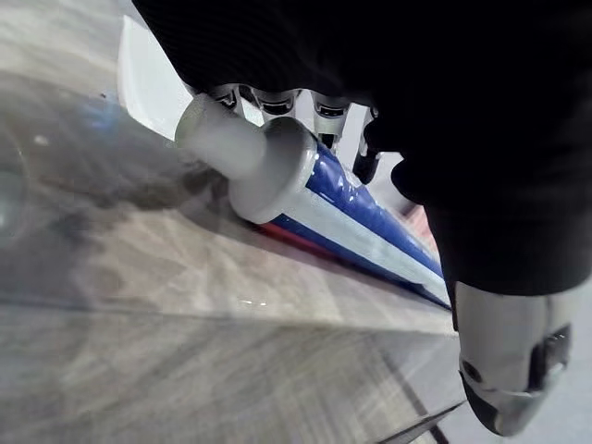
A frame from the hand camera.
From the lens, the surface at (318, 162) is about 4.1 inches away.
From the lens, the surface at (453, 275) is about 3.4 inches away.
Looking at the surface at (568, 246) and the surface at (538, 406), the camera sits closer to the surface at (568, 246).
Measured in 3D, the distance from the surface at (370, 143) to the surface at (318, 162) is 1.2 inches.
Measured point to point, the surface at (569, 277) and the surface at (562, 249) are 0.4 inches apart.
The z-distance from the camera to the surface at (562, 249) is 2.7 inches.
